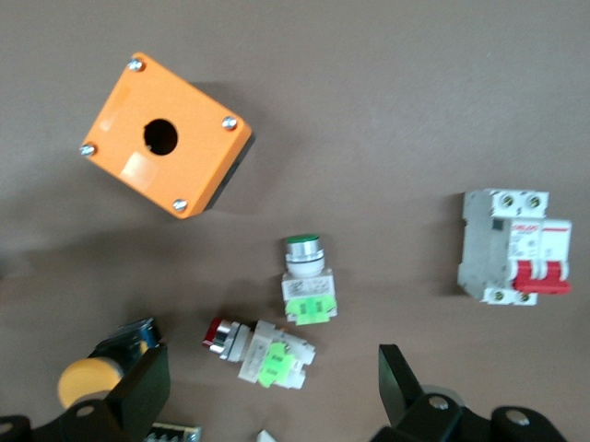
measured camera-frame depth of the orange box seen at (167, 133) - 22.2cm
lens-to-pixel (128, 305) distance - 29.1cm
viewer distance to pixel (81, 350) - 29.7cm
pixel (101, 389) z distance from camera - 22.3cm
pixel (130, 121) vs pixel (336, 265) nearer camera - pixel (130, 121)
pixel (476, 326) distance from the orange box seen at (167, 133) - 27.4cm
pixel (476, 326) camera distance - 28.8cm
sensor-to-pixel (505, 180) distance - 27.3cm
